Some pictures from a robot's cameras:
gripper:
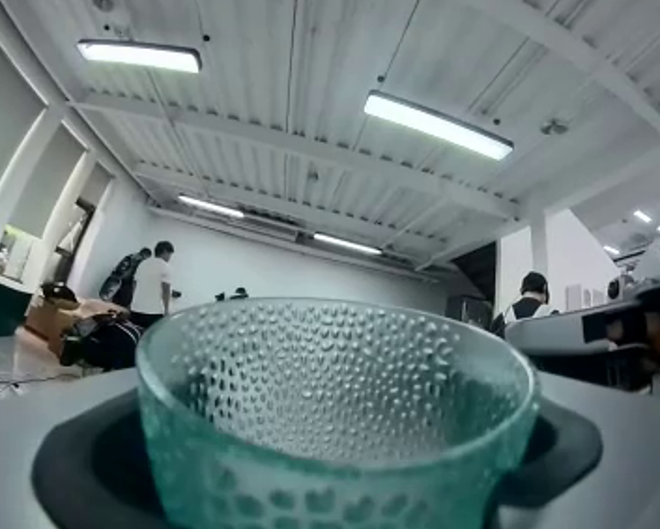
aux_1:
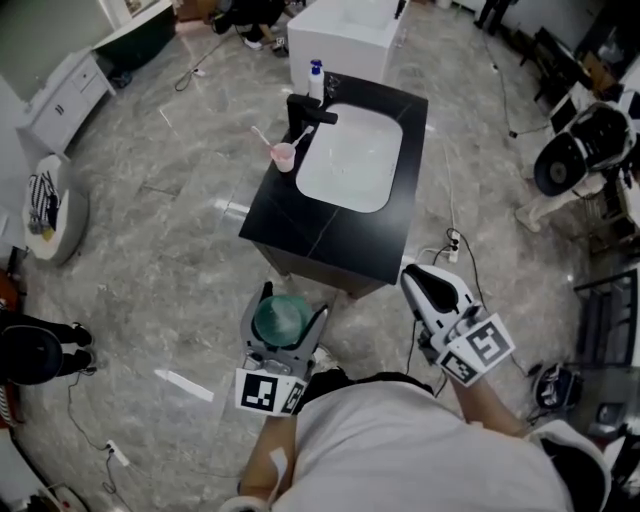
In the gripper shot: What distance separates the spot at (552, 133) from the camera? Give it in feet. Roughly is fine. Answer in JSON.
{"answer_ft": 5}
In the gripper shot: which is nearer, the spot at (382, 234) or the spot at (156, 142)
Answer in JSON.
{"answer": "spot at (156, 142)"}
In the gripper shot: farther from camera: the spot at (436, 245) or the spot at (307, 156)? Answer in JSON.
{"answer": "spot at (436, 245)"}
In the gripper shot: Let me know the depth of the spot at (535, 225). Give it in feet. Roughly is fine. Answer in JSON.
{"answer_ft": 9}
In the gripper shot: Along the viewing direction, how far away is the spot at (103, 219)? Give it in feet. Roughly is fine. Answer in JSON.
{"answer_ft": 13}
